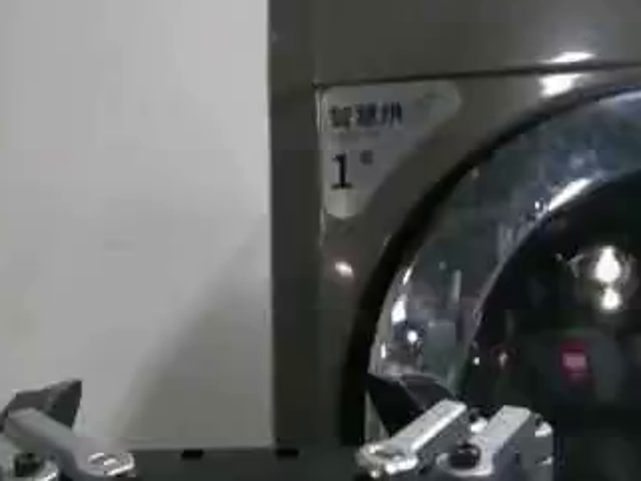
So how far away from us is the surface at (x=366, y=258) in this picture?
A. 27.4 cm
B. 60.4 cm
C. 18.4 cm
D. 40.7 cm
B
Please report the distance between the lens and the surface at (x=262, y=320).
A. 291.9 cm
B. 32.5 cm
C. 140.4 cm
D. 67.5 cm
C
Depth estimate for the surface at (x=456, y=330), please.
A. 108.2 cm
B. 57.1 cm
B
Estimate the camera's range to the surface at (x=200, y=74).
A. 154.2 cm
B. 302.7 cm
A
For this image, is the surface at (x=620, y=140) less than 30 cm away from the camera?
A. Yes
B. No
B
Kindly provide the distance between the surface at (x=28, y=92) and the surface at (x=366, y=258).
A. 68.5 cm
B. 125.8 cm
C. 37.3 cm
B
